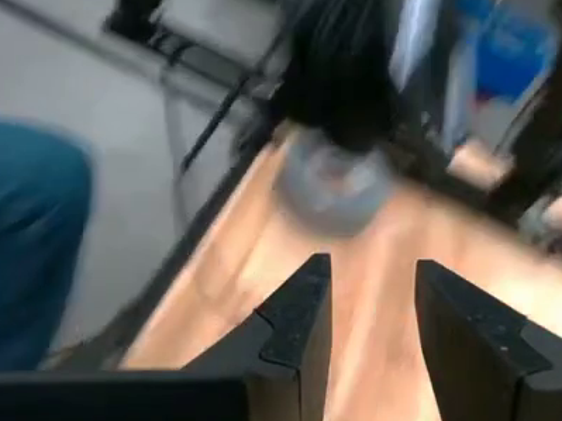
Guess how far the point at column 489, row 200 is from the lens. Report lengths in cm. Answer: The point at column 489, row 200 sits about 66.4 cm away.
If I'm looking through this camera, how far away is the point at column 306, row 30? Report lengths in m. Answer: Estimated at 0.548 m.
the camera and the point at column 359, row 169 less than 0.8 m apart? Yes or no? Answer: yes
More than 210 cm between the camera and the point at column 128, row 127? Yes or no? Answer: no
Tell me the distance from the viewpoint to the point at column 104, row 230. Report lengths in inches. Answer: 53.0 in or so.
